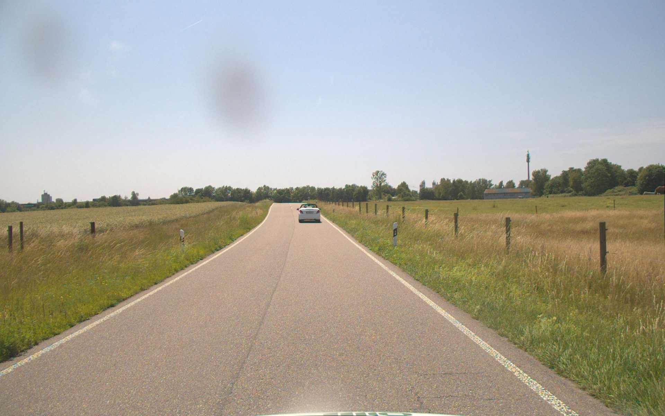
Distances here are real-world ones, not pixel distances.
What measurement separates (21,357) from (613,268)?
9.98 m

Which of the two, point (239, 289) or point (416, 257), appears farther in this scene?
point (416, 257)

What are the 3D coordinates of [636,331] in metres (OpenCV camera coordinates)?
(3.75, 1.51, 7.02)

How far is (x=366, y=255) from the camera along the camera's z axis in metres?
18.1

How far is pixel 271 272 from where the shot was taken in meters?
13.4

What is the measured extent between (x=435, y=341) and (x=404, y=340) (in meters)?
0.37

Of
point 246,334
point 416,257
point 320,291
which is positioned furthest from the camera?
point 416,257

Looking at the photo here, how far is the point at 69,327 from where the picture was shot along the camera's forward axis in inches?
321

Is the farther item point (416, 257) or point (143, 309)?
point (416, 257)

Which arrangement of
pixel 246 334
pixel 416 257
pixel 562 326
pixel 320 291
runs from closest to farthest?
pixel 562 326 → pixel 246 334 → pixel 320 291 → pixel 416 257

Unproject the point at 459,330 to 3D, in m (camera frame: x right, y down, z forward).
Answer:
(1.51, 1.50, 6.98)

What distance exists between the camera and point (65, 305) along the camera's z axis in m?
8.91

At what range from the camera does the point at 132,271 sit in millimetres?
12657

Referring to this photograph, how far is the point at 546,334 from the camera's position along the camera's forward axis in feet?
20.1

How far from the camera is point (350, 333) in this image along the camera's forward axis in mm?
6862

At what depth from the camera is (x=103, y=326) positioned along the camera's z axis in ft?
26.6

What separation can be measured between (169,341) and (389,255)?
414 inches

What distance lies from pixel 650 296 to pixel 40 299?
1016 centimetres

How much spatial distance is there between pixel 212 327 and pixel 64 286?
15.0 ft

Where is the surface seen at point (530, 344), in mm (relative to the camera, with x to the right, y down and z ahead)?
(2131, 1474, 6177)

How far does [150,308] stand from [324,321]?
139 inches

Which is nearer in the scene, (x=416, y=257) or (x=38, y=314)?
(x=38, y=314)

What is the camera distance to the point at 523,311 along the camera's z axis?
760cm
